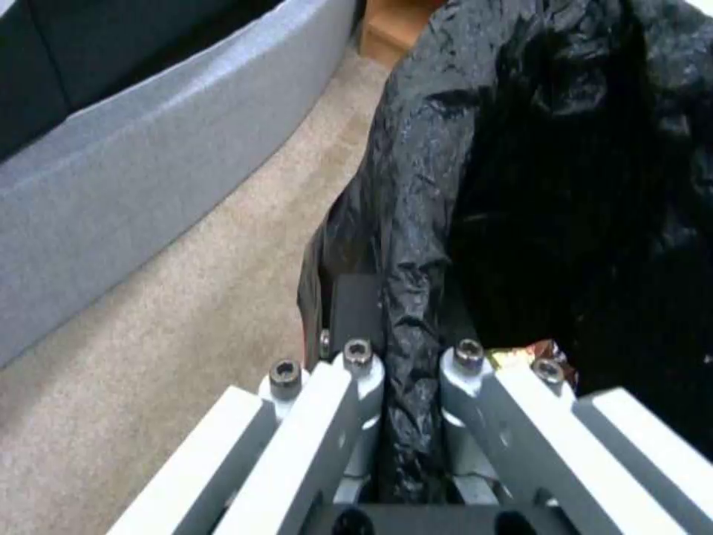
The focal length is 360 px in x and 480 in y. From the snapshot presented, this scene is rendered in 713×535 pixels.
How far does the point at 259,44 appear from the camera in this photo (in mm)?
557

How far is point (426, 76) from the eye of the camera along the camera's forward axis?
0.419 ft

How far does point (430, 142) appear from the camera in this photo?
0.119 meters

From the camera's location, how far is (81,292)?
1.547 ft

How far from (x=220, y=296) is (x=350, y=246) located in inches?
17.45

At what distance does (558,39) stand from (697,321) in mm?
131

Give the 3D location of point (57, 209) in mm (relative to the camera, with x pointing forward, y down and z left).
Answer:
(399, -48, 332)

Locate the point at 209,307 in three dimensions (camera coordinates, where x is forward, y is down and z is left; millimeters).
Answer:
(530, 45, 214)

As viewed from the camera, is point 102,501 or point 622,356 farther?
point 102,501

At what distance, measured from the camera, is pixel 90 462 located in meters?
0.408

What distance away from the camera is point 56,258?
42.3cm

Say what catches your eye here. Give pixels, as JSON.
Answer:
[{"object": "crinkly bag", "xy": [416, 245]}]

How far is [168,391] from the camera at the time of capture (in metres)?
0.462

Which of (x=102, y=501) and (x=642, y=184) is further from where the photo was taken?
(x=102, y=501)

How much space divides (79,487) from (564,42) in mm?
528

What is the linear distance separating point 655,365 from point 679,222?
0.064 m

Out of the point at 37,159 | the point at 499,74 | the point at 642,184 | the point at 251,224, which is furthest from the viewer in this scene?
the point at 251,224

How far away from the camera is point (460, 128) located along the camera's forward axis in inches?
4.81
